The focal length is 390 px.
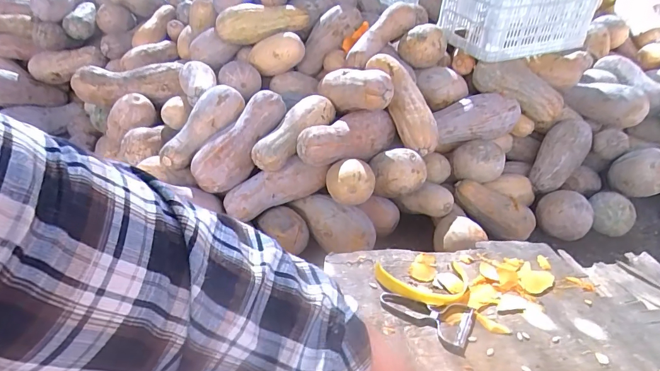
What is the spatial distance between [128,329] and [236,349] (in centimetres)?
6.0

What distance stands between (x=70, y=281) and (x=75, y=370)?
0.043 m

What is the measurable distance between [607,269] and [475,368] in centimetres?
40.1

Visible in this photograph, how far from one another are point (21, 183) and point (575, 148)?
1.711m

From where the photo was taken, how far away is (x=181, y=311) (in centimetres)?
18.7

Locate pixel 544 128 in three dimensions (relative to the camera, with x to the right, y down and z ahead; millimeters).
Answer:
(922, -243, 1674)

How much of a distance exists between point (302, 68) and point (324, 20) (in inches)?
8.98

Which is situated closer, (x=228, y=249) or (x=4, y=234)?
(x=4, y=234)

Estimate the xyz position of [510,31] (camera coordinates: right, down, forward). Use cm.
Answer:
(69.5, -59.4, 149.9)

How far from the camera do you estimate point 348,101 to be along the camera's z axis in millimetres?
1322

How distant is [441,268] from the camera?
2.540 feet

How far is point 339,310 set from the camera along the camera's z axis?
0.254m

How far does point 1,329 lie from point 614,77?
2233mm

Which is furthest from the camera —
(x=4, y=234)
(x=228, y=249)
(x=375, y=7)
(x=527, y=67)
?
(x=375, y=7)

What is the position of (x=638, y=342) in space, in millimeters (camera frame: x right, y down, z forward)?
(465, 238, 588)

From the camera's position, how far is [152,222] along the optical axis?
0.609 feet

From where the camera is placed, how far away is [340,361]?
23.6 cm

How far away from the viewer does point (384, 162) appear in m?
1.273

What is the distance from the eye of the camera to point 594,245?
4.584 feet

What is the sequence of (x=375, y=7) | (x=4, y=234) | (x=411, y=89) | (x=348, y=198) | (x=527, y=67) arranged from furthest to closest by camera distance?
1. (x=375, y=7)
2. (x=527, y=67)
3. (x=411, y=89)
4. (x=348, y=198)
5. (x=4, y=234)

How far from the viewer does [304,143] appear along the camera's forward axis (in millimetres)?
1198

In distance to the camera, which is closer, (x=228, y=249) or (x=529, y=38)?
(x=228, y=249)

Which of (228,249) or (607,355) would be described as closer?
(228,249)
